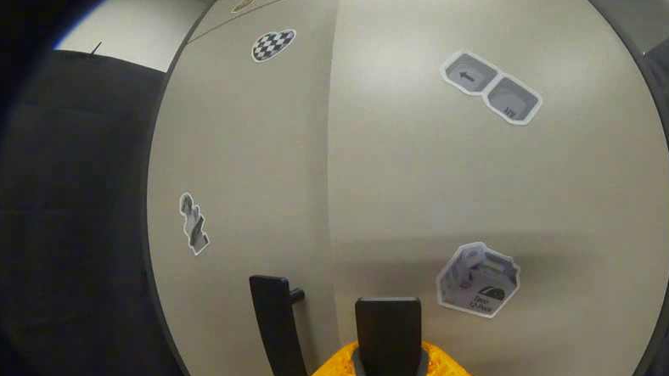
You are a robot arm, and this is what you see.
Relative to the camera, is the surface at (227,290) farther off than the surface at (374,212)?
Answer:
yes
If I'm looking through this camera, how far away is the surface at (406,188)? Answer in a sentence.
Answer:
The surface at (406,188) sits about 6 in away.
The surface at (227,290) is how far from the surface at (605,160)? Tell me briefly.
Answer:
Close to 12 in.
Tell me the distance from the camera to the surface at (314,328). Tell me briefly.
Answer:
Around 7 in.
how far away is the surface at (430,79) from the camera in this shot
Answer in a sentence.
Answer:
Its depth is about 6 in.
